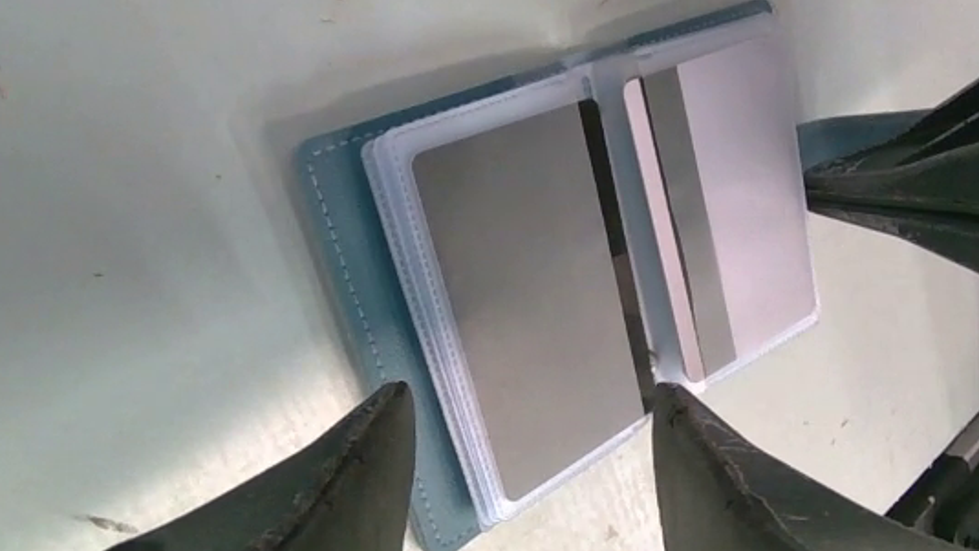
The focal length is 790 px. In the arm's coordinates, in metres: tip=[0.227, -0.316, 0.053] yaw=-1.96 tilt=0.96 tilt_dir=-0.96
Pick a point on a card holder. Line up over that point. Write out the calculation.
Card holder: at (586, 222)
Going straight down, the gripper lands at: (437, 370)
Error right in the picture: about 0.042 m
Error up in the picture: about 0.032 m
Picture right, in the arm's axes = (cos(yaw), sin(yaw)) = (cos(-1.96), sin(-1.96)) = (-0.379, -0.925)
Picture up, in the arm's axes = (-sin(yaw), cos(yaw)) = (0.925, -0.379)
Move = error right * picture right + error up * picture up = 0.042 * (-0.379, -0.925) + 0.032 * (0.925, -0.379) = (0.014, -0.051) m
Target = tip + move = (0.227, -0.316) + (0.014, -0.051) = (0.241, -0.367) m
Length of the move = sqrt(0.014^2 + (-0.051)^2) = 0.053 m
Lined up already (within 0.02 m)? 0.053 >= 0.02, so no
